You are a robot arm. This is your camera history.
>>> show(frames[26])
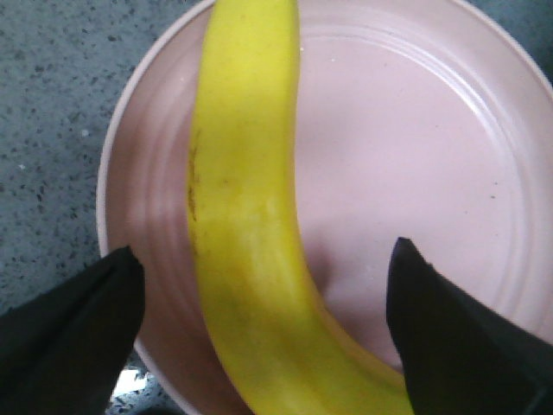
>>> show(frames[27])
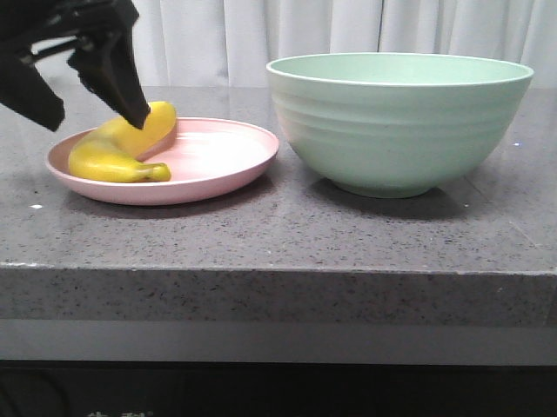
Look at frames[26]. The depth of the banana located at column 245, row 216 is 0.14 meters.
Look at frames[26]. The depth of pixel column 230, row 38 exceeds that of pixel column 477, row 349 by 0.07 meters.
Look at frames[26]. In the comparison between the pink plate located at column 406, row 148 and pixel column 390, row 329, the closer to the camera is pixel column 390, row 329.
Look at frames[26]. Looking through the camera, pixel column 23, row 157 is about 0.17 meters away.
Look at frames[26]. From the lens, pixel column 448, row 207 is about 0.19 meters away.
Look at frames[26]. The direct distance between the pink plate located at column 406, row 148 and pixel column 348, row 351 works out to 0.10 meters.
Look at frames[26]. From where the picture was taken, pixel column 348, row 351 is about 0.14 meters away.
